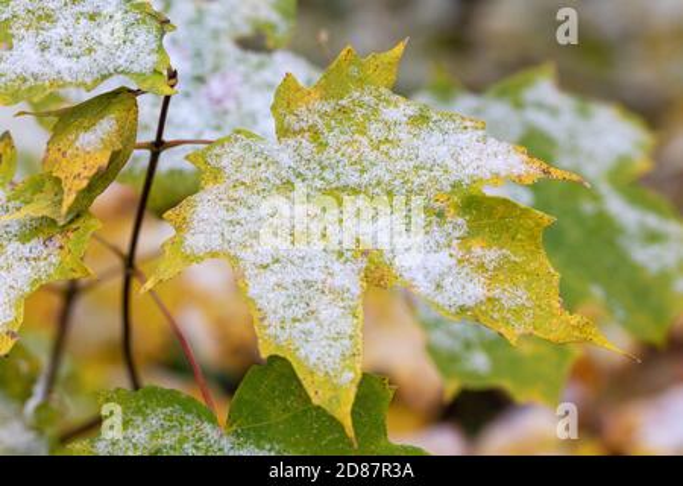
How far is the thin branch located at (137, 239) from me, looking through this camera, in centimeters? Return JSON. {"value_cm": 33.3}
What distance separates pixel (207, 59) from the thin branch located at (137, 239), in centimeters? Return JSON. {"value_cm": 6.0}
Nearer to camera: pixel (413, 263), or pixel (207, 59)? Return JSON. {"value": "pixel (413, 263)"}
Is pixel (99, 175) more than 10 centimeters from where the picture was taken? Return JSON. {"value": true}
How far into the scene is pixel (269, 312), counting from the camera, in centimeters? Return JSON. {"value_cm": 26.9}
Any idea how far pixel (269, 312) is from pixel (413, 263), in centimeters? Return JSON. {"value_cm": 3.1}
